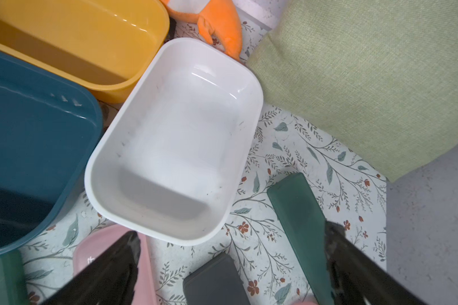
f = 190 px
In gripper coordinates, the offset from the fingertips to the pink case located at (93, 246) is 6.3 inches to the left, 4.6 inches down and 3.1 inches forward.
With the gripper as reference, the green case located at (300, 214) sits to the right.
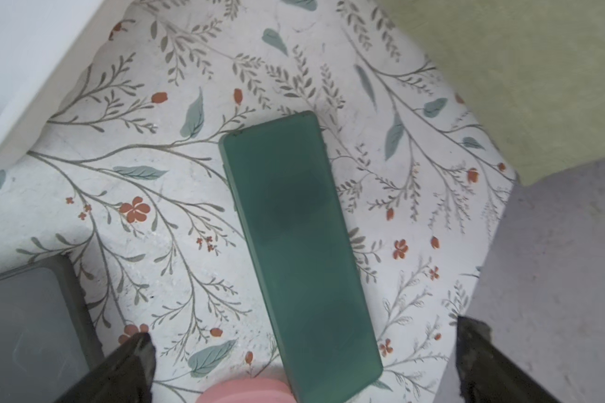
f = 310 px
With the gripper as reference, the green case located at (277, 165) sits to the left.
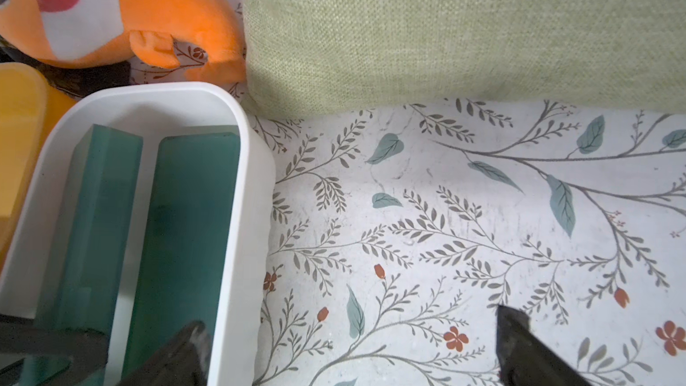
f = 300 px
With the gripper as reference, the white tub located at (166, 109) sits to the left.
